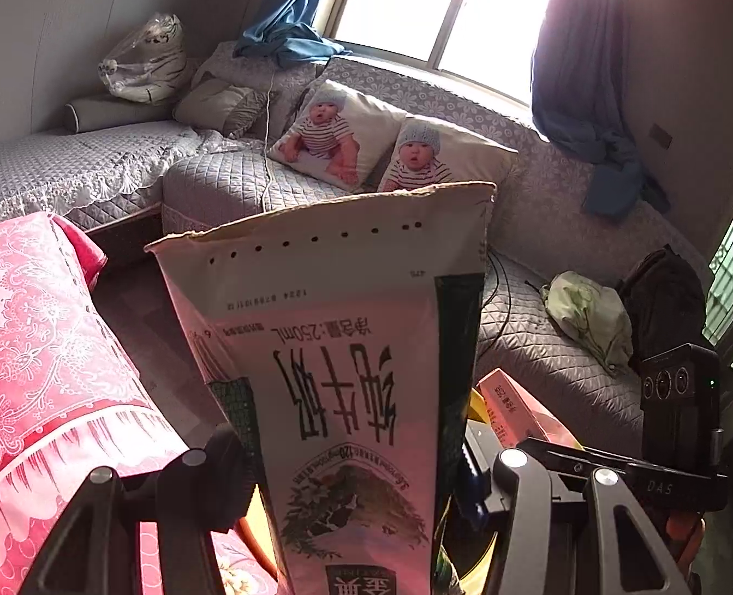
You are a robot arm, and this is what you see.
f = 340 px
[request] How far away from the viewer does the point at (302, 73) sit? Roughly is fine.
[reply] Roughly 50 inches.
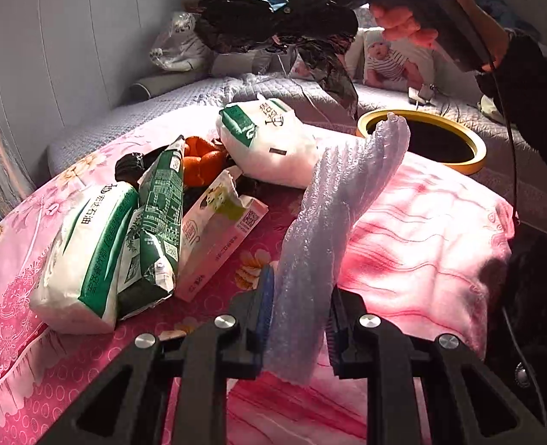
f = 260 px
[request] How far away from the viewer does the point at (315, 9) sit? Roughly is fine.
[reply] Roughly 6 inches.
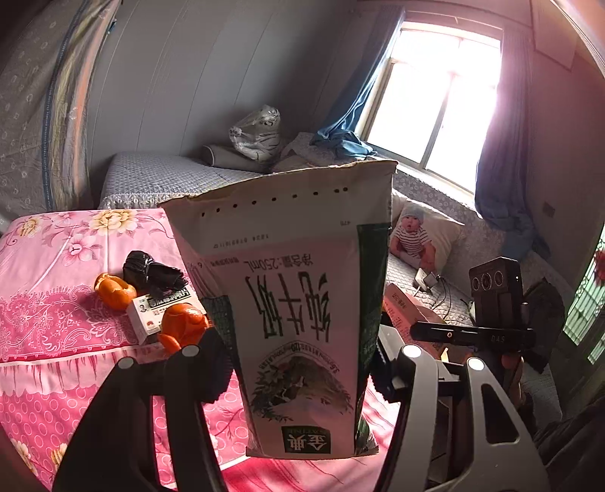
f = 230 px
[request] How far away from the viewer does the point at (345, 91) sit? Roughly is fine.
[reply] Roughly 67 inches.
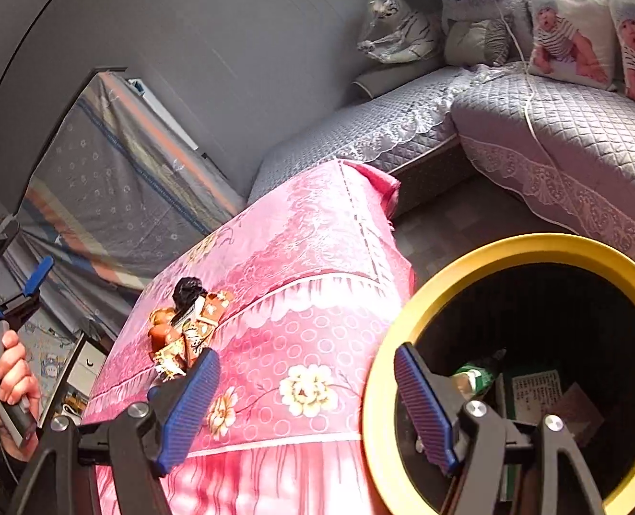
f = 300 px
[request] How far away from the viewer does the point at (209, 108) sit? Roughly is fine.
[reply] Roughly 68 inches.
